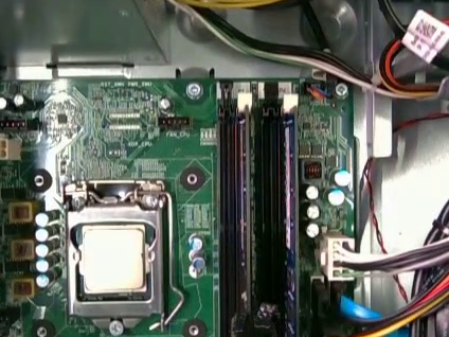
Question: How wide is the square silver processor at (112, 267), for grasping purposes?
Answer: 1.2in

Question: Not the pixel distance, the real one: how far is the motherboard at (86, 228) from the square silver processor at (112, 267)?
Answer: 0.9in

